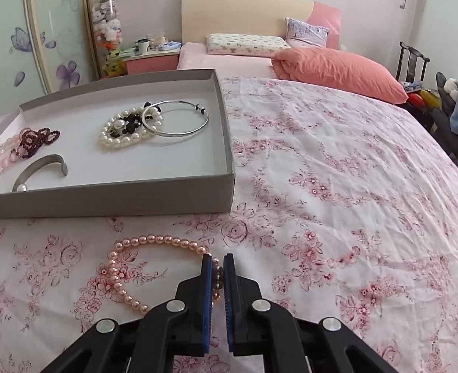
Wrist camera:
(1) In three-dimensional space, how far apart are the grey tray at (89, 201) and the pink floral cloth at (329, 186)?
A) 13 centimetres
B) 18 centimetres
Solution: B
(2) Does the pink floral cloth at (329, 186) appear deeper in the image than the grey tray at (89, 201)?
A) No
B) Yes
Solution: B
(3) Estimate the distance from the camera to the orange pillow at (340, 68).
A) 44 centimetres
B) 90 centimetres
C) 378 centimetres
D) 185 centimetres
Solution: B
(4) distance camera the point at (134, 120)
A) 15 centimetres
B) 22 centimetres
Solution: B
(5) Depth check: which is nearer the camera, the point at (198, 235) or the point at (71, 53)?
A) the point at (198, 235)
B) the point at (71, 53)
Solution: A
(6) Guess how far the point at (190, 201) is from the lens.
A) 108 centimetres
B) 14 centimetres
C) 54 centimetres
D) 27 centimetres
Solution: B
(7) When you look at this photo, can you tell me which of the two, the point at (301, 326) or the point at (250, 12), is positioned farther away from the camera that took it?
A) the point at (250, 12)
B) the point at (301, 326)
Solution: A
